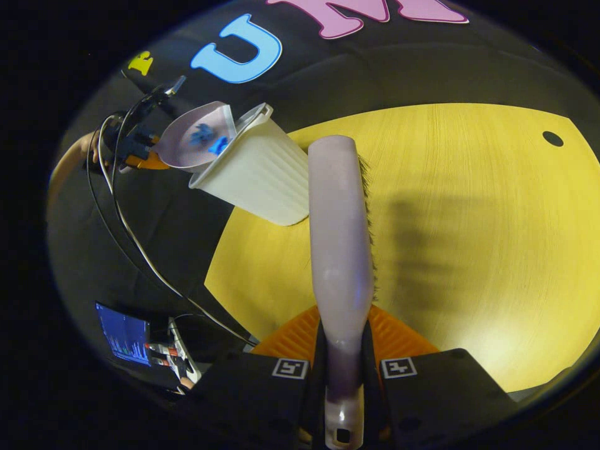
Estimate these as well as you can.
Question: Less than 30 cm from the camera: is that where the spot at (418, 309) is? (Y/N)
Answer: Y

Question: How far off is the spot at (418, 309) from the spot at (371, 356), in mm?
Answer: 152 mm

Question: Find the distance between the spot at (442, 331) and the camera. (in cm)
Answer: 14.6 cm

